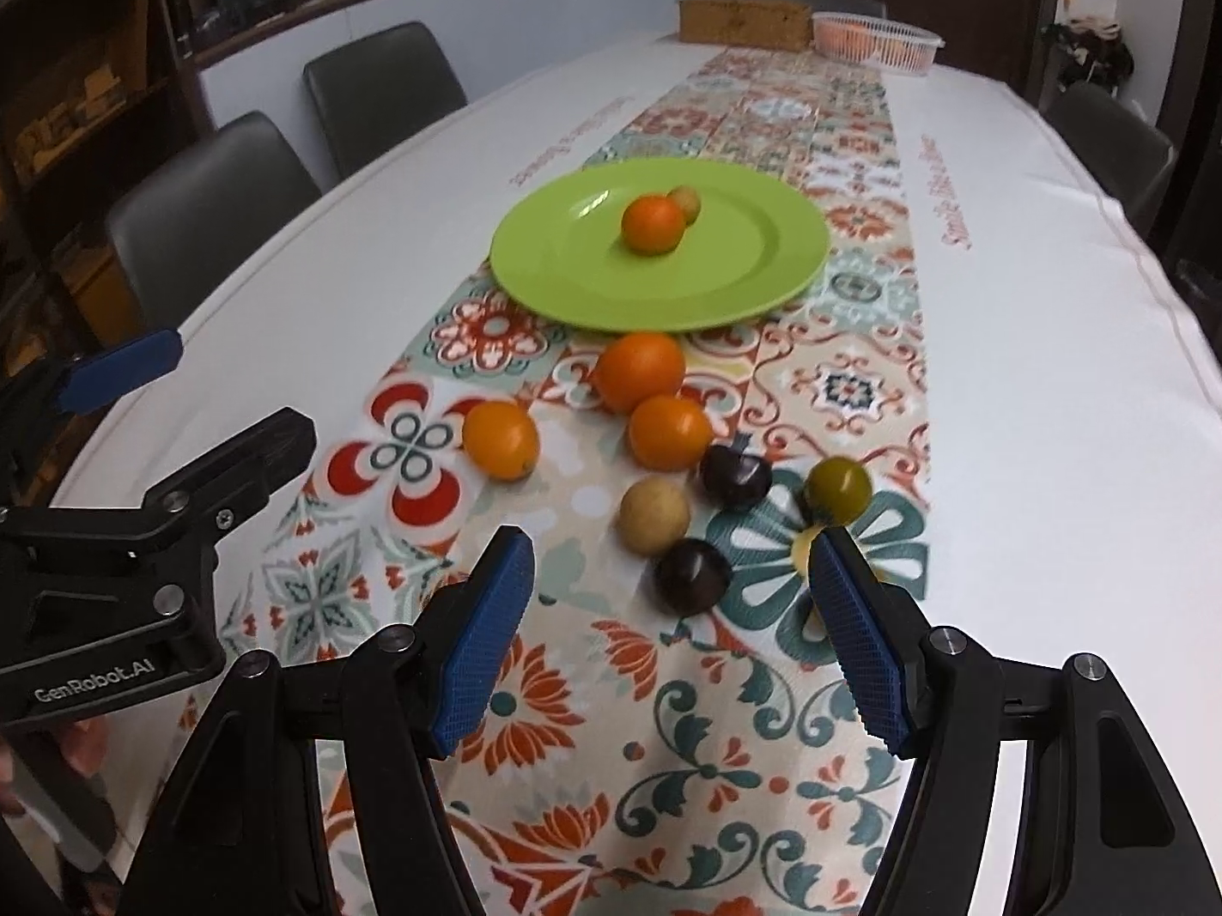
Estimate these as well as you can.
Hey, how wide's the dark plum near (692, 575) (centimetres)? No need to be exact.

around 3 cm

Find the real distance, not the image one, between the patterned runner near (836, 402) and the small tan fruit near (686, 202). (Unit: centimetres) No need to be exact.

around 17 cm

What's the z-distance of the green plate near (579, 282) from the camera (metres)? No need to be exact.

around 0.31 m

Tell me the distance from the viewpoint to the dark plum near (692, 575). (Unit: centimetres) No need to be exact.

around 17 cm

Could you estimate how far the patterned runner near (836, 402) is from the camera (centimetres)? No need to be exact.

around 25 cm

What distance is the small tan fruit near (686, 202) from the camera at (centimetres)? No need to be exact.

around 34 cm

